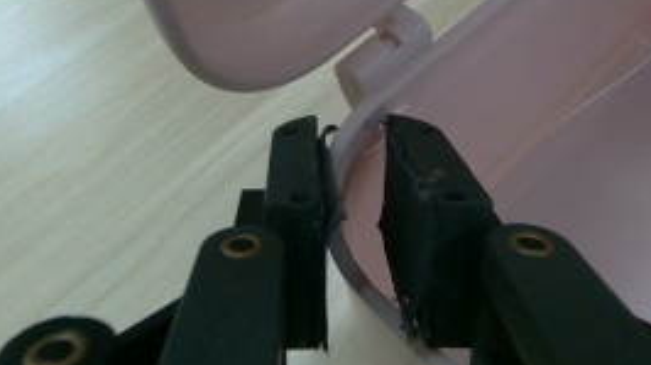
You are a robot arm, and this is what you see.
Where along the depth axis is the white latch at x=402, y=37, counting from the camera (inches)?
~3.4 in
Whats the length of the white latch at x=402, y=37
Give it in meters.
~0.017 m
